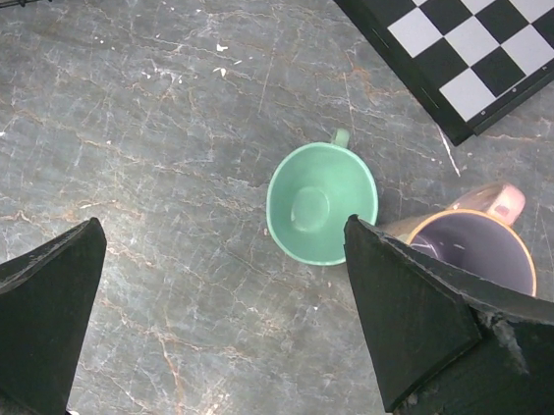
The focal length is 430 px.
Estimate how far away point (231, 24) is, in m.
0.420
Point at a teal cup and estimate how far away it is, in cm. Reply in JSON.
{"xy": [320, 189], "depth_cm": 38.3}
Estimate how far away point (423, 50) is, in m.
0.372
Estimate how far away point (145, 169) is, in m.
0.397
